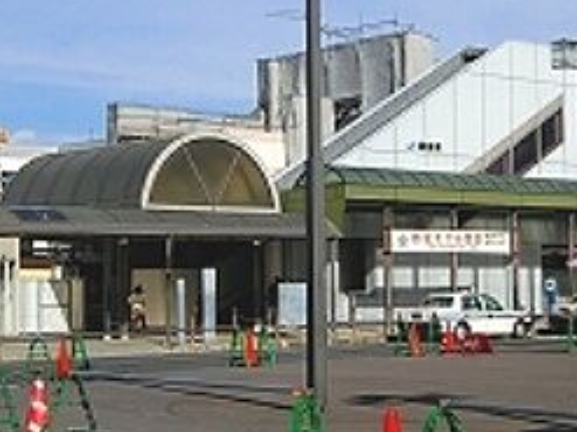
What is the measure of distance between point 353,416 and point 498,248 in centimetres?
3716

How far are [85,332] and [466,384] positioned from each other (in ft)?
93.2

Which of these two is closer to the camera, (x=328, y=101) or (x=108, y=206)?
(x=108, y=206)

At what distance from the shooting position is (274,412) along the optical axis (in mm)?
22305

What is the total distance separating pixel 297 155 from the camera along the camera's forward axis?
2780 inches

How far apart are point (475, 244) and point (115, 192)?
12.9 metres

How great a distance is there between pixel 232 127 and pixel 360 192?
1830 centimetres

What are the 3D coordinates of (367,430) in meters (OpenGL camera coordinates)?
(0.97, -2.61, -19.13)

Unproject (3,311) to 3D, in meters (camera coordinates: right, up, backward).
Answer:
(-9.36, -3.14, -52.23)

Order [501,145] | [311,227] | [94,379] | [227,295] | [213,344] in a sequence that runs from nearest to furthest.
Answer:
[311,227]
[94,379]
[213,344]
[227,295]
[501,145]

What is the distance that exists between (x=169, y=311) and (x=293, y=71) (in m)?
28.5

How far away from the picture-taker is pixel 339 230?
2229 inches

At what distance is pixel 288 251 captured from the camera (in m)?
58.3

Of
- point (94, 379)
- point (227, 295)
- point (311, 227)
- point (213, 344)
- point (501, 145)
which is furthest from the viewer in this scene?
point (501, 145)

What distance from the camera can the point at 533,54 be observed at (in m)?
70.5

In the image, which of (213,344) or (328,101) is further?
(328,101)

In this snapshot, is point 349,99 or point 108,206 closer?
point 108,206

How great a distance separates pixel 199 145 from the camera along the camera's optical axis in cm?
5445

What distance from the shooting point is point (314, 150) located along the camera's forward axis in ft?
70.7

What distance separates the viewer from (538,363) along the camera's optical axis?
33639mm

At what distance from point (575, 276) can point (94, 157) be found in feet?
66.9

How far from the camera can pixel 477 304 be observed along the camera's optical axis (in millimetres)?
48282

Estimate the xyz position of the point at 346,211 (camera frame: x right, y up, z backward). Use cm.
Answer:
(220, 18, -5901)
